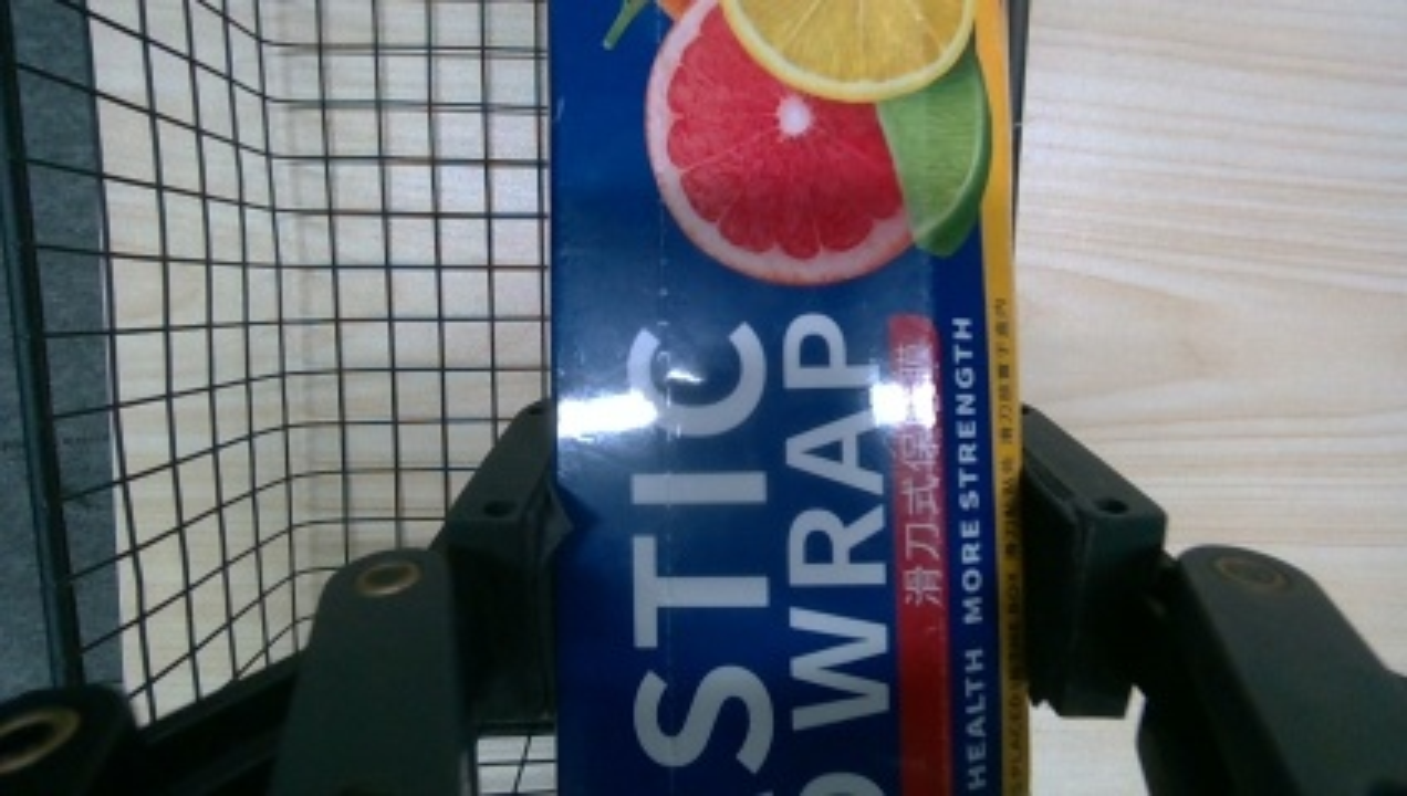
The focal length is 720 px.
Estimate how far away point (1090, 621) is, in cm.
6.9
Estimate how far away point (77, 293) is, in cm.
79.2
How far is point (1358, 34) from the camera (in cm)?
19.2
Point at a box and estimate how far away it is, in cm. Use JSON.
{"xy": [784, 310], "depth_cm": 7.5}
